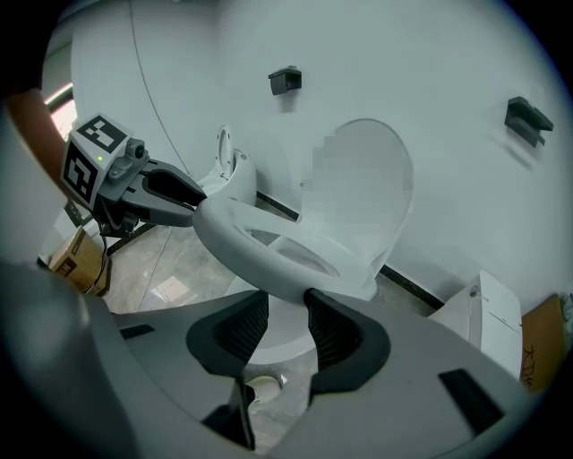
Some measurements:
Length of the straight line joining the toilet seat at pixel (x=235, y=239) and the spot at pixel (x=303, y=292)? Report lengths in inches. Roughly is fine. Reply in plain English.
The distance is about 3 in.
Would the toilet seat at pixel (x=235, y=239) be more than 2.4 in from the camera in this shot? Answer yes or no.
Yes.
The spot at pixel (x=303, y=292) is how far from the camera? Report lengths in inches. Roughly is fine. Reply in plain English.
Looks like 4 in.
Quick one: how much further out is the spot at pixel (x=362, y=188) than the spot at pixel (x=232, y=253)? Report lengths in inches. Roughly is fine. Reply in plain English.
Estimated 10 in.
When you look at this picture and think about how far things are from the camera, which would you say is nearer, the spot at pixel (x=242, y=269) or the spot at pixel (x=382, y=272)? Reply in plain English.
The nearer one is the spot at pixel (x=242, y=269).
